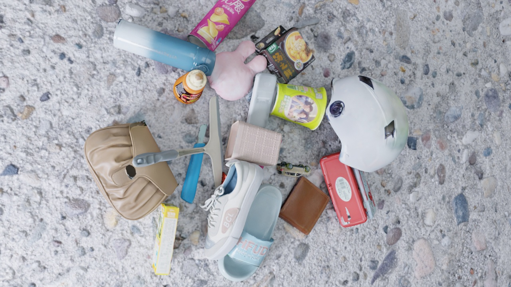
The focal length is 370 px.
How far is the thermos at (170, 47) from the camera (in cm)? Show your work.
Edge pixels: (114, 32), (214, 66)
True size across the line of sight ≈ 23.4 cm
Size in pixels = √((214 - 114)² + (66 - 32)²) = 106 px
Distance from the camera = focal length × true size / size in pixels = 370 × 23.4 / 106 = 81.7 cm
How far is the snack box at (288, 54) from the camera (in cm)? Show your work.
Edge pixels: (269, 32), (300, 72)
True size across the line of sight ≈ 13.0 cm
Size in pixels = √((300 - 269)² + (72 - 32)²) = 51 px
Distance from the camera = focal length × true size / size in pixels = 370 × 13.0 / 51 = 94.3 cm
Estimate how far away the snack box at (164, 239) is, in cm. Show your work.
Edge pixels: (170, 204), (159, 275)
True size across the line of sight ≈ 15.5 cm
Size in pixels = √((170 - 159)² + (275 - 204)²) = 72 px
Distance from the camera = focal length × true size / size in pixels = 370 × 15.5 / 72 = 79.7 cm
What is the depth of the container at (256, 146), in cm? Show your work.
Edge pixels: (228, 139), (279, 149)
True size across the line of sight ≈ 12.4 cm
Size in pixels = √((279 - 228)² + (149 - 139)²) = 52 px
Distance from the camera = focal length × true size / size in pixels = 370 × 12.4 / 52 = 88.2 cm
